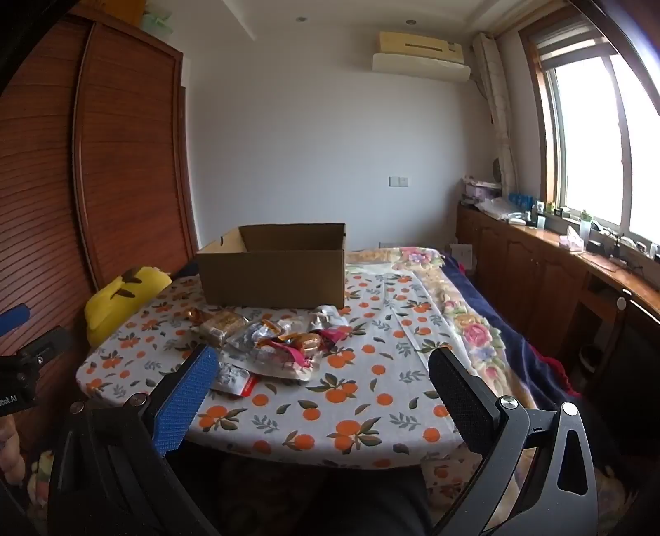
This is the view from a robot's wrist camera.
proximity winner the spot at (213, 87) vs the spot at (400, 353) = the spot at (400, 353)
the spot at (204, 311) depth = 0.5 m
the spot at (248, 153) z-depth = 2.1 m
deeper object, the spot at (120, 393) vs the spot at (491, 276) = the spot at (491, 276)
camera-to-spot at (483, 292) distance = 1.7 m
